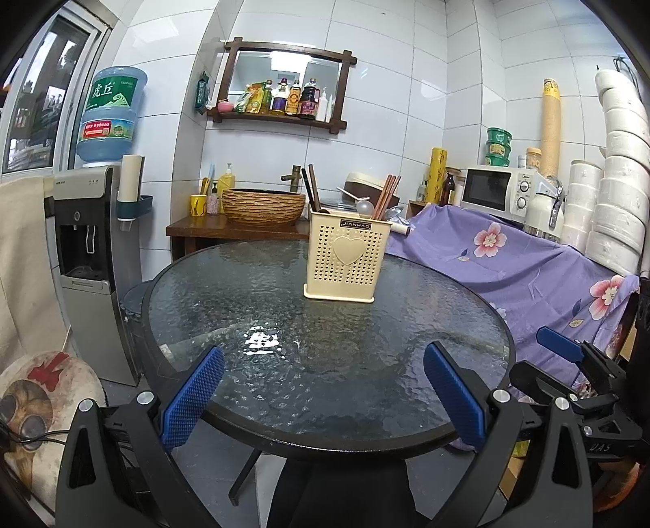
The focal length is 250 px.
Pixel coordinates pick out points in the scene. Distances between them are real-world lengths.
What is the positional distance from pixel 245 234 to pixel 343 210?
41.2cm

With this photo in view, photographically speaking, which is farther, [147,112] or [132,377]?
[132,377]

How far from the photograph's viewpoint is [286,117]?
1.11 m

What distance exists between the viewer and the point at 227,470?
59.9cm

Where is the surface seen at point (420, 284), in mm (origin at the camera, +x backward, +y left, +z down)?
(-618, -249, 28)

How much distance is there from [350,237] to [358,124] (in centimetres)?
119.9

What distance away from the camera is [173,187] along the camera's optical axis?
873mm

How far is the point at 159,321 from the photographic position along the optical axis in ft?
1.00

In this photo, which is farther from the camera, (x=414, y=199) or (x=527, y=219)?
(x=414, y=199)

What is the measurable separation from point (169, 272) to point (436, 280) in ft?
2.26

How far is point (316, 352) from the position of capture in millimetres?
313

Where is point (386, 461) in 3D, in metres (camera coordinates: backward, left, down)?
(-0.177, -0.057, 0.173)

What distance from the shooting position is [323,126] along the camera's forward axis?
1210 mm

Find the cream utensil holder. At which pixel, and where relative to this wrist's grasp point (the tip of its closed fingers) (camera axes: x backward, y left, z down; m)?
(347, 260), offset (-0.305, -0.041, -0.057)

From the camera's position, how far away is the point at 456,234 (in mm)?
1046

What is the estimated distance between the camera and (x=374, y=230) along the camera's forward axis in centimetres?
41.8

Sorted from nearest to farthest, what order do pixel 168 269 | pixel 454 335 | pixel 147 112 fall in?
pixel 454 335 → pixel 168 269 → pixel 147 112

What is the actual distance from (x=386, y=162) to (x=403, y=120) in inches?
12.75

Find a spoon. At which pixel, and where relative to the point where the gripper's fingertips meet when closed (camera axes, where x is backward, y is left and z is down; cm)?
(365, 206), offset (-34.8, -8.0, -16.7)

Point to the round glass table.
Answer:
[203, 309]
